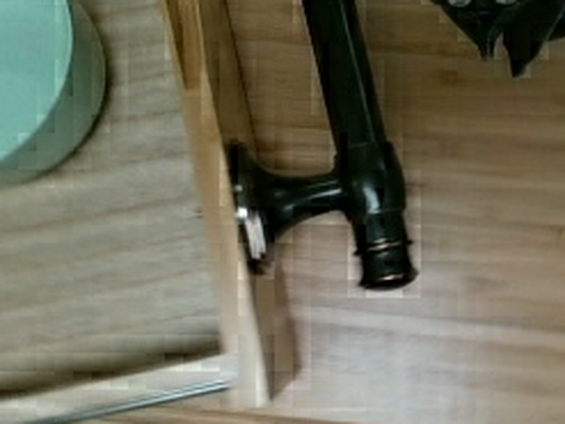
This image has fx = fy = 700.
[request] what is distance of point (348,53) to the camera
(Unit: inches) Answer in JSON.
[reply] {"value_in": 11.2}
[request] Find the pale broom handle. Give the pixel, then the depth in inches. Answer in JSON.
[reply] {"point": null, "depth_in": null}
